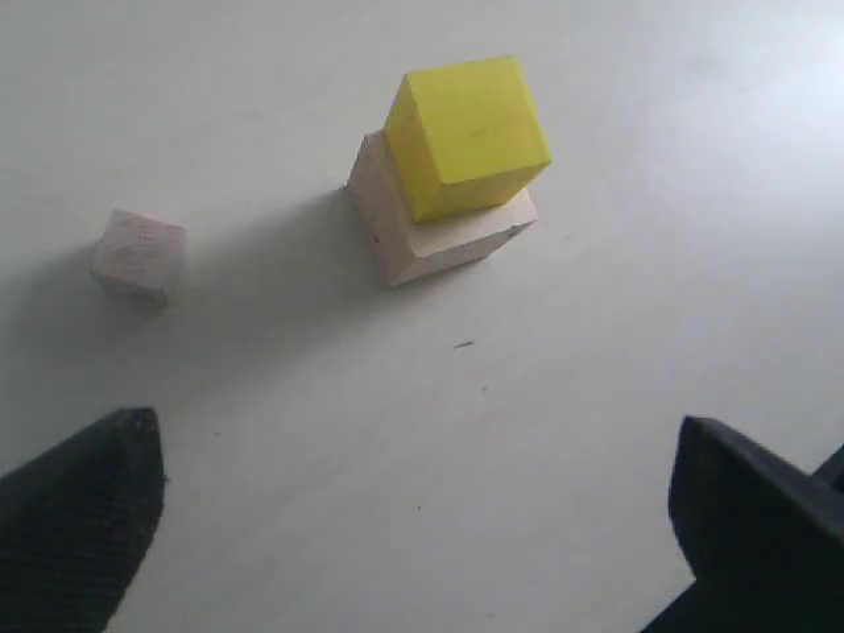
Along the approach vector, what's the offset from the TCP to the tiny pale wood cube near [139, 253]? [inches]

9.5 in or so.

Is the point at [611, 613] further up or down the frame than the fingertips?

In the frame, the point at [611, 613] appears further down.

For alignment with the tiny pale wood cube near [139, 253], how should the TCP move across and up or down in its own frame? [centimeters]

It's 15.5 cm left and 3.7 cm down in the gripper's frame.

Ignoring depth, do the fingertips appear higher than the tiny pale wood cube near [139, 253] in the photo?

No.

